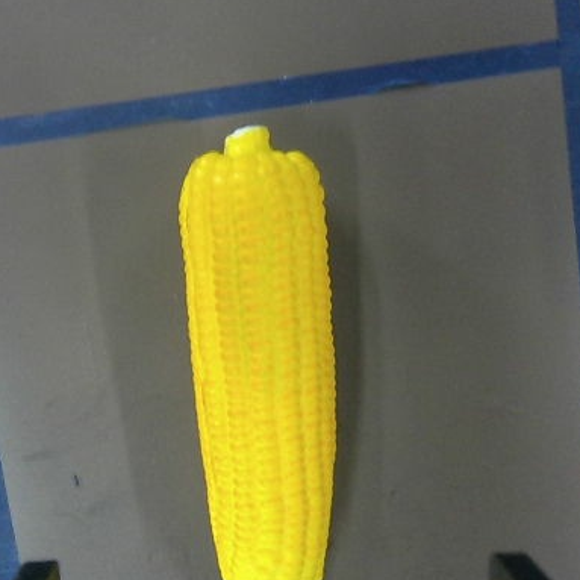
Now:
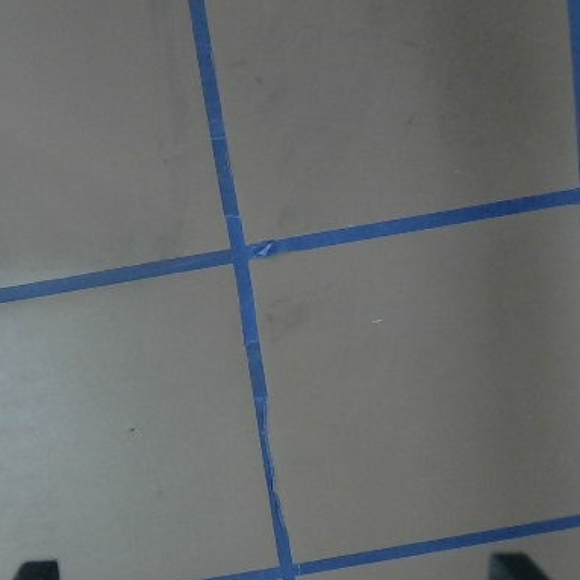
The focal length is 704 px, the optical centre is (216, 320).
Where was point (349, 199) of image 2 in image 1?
out of view
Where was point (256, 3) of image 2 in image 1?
[69, 361]
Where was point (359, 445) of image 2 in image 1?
out of view
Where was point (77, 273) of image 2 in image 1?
out of view
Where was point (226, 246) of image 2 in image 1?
out of view
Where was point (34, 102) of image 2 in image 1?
out of view
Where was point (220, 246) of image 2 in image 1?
out of view
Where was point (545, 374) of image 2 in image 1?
out of view
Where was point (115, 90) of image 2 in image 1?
out of view
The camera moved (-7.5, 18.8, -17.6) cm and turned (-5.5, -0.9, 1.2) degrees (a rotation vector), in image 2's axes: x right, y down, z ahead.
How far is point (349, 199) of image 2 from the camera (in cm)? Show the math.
Match in image 1: out of view, so can't triangulate
Depth ~ 46.7 cm
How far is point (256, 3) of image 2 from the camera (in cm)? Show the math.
Match in image 1: (69, 361)
Lens distortion: small
With the camera's turn undone = (69, 361) rotated by (5.5, 0.9, -1.2) degrees = (81, 296)
Disparity in y = 296 - 3 = 293 px
Pixels from centre = 296 - 320 = -24 px
Depth = (focal length * move down - pixels from centre * move ahead) / disparity = (704 * 18.8 - (-24) * (-17.6)) / 293 = (13235.2 - 422.4) / 293 = 12812.8 / 293 = 43.7 cm
